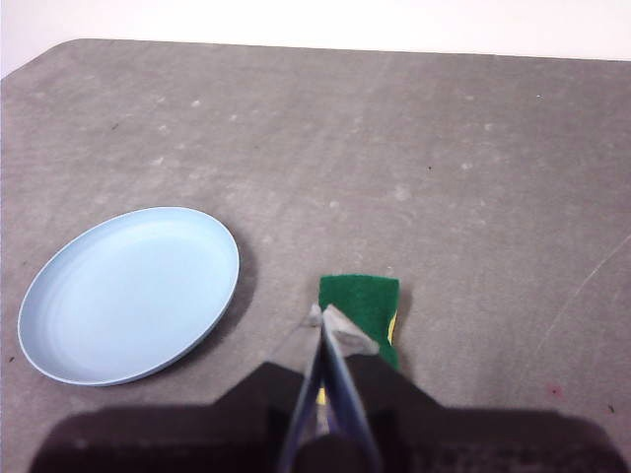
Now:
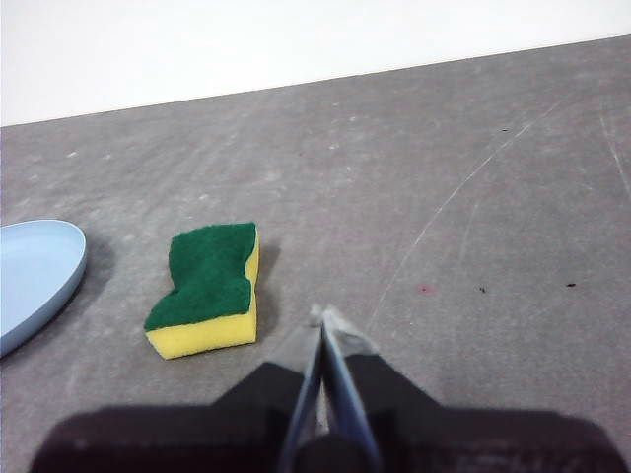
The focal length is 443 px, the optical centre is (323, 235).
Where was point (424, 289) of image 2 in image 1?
[555, 391]
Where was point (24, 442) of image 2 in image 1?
hidden
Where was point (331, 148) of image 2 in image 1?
[464, 167]
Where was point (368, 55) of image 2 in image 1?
[513, 36]
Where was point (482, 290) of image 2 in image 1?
[611, 408]
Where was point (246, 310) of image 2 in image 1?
hidden
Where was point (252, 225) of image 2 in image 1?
[395, 281]
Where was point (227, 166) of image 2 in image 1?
[354, 164]
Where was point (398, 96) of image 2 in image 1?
[541, 102]
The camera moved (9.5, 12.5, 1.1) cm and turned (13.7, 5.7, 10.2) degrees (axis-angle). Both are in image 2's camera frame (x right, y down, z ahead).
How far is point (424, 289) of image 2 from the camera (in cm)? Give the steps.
Same point in image 1: (555, 391)
Lens distortion: small
Corrected for the turn = (555, 391) rotated by (-13.7, -5.7, -10.2) degrees = (557, 466)
Shift in y = 466 − 289 = 177 px
Pixels from centre = 466 − 235 = 231 px
Depth = (focal length × move down − pixels from centre × move ahead) ÷ shift = (443 × 12.5 − 231 × 1.1) ÷ 177 = (5537.5 − 254.1) ÷ 177 = 5283.4 ÷ 177 = 29.8 cm
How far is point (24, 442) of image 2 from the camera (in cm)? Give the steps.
Same point in image 1: hidden, so can't triangulate
Depth ≈ 25.7 cm
